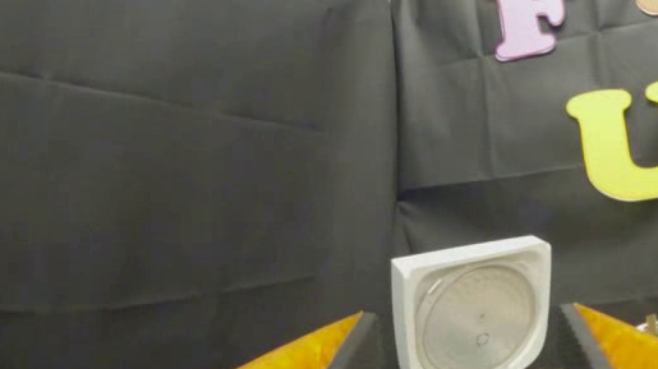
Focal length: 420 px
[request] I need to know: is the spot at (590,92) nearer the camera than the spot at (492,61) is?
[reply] yep
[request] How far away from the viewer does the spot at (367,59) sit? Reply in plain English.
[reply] 127.3 cm, roughly.
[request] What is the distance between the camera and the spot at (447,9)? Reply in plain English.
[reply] About 123.6 cm.
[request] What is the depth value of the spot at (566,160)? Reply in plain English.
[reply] Its depth is about 89.8 cm.
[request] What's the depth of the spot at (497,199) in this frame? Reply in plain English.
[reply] 101.9 cm.
